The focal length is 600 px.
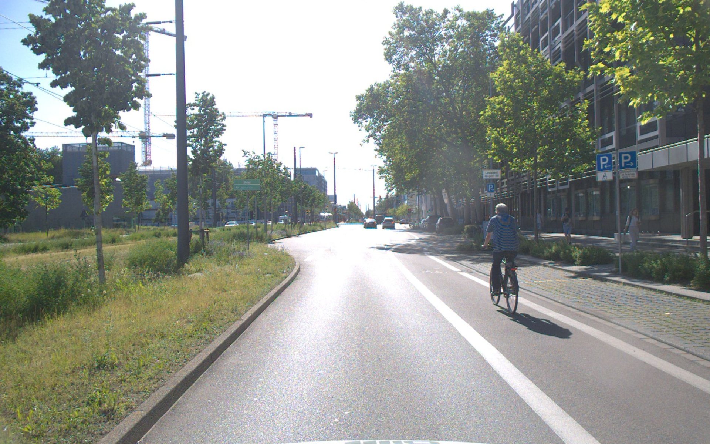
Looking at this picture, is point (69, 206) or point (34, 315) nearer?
point (34, 315)

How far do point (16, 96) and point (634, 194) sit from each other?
57473mm

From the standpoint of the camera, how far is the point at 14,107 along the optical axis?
2129 inches

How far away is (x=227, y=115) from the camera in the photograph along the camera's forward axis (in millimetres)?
22070

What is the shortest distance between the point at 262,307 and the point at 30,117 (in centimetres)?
5757

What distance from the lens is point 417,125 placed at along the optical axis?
4332 centimetres

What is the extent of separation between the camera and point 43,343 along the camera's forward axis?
24.1 feet

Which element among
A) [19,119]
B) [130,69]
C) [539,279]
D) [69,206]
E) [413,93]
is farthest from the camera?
[69,206]

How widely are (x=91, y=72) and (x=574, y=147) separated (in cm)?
1764

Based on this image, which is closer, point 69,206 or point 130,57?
point 130,57

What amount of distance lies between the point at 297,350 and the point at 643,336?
457 centimetres

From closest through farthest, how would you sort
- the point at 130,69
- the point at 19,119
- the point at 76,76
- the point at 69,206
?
the point at 76,76, the point at 130,69, the point at 19,119, the point at 69,206

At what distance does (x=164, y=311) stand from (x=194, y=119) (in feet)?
44.7

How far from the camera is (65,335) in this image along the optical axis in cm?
761

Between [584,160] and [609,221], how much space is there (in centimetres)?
1269

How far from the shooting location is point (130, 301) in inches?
397

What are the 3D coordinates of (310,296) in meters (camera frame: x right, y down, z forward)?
(-1.04, 1.52, 12.28)

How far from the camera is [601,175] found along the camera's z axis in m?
15.3

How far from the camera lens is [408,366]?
6.28 metres

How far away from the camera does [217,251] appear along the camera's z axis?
21796 mm

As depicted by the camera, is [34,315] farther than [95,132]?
No

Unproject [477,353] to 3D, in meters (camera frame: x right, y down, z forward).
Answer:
(1.34, 1.48, 6.84)

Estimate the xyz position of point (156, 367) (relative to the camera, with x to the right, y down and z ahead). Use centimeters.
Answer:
(-199, 139, 582)
